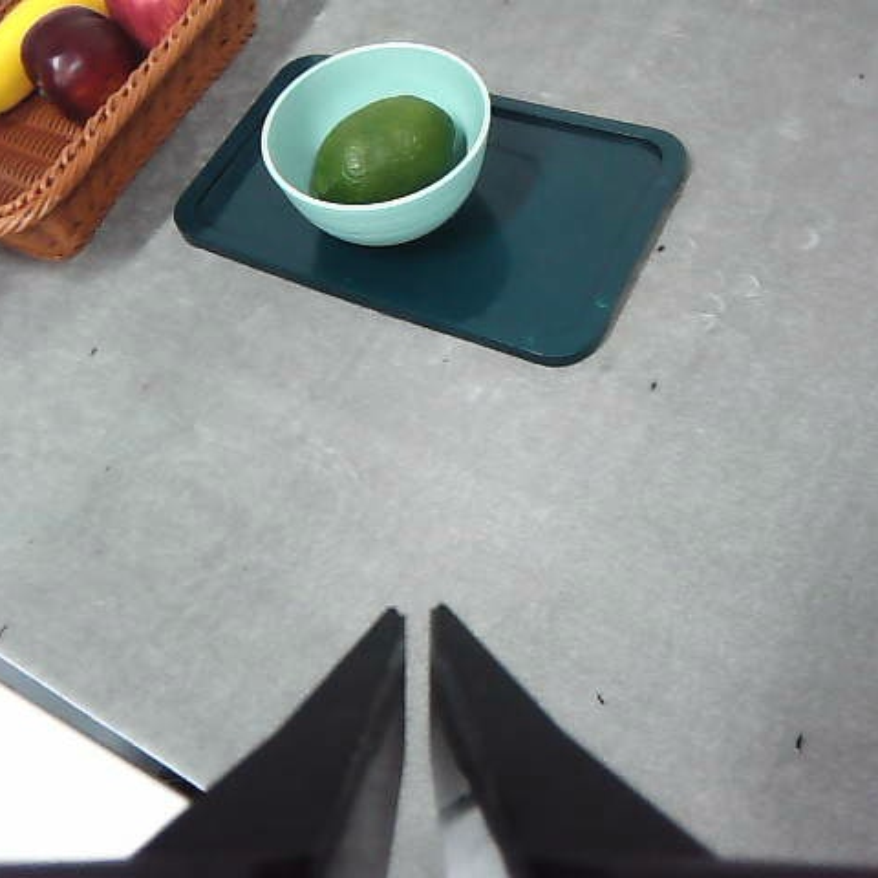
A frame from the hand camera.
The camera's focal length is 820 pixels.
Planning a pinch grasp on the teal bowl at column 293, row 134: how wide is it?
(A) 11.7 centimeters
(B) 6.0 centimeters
A
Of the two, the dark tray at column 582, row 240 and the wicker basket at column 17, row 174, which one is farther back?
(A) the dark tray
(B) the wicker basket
B
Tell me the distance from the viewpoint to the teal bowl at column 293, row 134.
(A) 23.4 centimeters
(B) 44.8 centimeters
B
